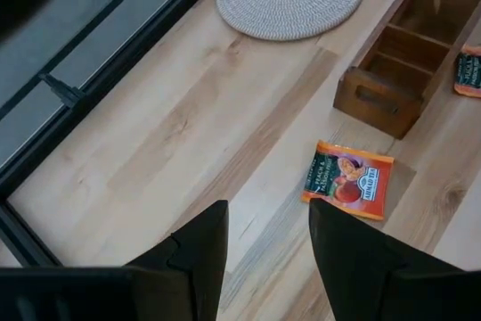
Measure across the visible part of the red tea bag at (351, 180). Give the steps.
Physical size ≈ 7.3 cm
Edge pixels: (309, 171), (386, 189)
Size in the image = √((386 − 309)² + (189 − 171)²) = 79 px
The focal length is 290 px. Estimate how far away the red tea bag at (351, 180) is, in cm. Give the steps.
Depth = focal length × physical size / size in the image = 290 × 7.3 / 79 = 26.8 cm
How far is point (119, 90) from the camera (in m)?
0.37
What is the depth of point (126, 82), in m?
0.37
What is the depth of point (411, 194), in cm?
26.9
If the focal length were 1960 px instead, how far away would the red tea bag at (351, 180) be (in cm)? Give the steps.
Depth = focal length × physical size / size in the image = 1960 × 7.3 / 79 = 181.1 cm
